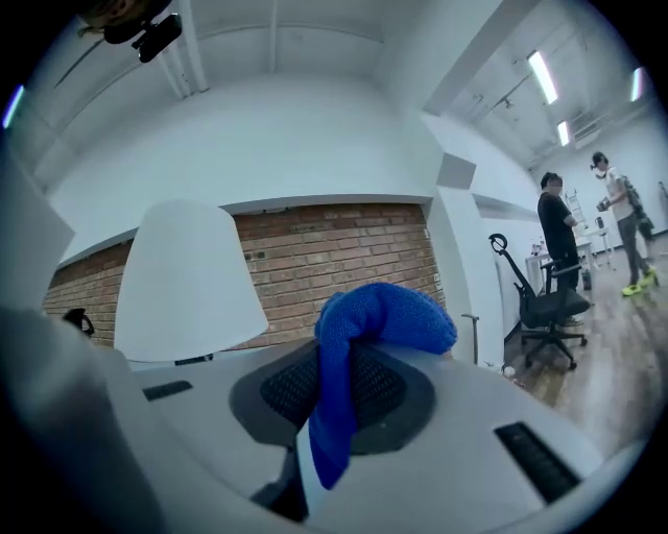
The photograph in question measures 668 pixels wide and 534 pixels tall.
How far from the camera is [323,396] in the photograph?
0.086m

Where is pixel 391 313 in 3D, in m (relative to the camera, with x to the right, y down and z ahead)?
(0.034, 0.032, 0.091)

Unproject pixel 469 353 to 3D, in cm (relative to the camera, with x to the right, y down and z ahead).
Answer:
(83.9, 57.9, 73.3)

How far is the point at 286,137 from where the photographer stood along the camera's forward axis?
0.771m

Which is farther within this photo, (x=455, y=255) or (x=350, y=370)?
(x=455, y=255)

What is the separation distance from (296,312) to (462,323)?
0.996 metres

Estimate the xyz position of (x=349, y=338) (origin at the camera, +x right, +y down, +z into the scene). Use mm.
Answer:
(8, 47, 89)

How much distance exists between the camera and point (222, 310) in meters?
0.139

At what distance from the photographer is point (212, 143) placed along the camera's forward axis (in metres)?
0.666

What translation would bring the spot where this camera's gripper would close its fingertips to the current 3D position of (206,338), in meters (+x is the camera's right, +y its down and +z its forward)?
(-0.117, 0.021, 0.010)

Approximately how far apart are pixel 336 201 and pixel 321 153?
0.986 feet

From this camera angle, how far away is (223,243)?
0.553ft

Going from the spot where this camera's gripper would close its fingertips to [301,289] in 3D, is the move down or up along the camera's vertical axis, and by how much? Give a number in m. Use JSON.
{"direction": "down", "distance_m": 0.087}

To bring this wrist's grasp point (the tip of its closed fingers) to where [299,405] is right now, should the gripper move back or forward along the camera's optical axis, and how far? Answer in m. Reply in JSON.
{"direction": "back", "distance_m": 0.035}

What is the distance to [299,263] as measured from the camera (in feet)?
2.589

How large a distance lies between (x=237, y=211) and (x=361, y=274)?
0.731 m

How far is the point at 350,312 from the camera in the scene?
0.304ft

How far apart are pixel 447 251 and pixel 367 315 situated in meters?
1.060

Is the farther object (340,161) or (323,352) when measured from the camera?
(340,161)

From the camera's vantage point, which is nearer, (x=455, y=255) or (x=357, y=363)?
(x=357, y=363)

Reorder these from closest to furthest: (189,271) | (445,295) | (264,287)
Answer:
(189,271)
(264,287)
(445,295)

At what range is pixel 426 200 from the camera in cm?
95.2

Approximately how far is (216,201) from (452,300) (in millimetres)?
1453

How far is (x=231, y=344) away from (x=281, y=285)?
2.110 ft

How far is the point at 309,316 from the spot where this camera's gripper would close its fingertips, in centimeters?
69.1

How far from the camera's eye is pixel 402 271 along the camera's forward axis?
90.8 cm

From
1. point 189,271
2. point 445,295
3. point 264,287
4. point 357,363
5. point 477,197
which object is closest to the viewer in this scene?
point 357,363
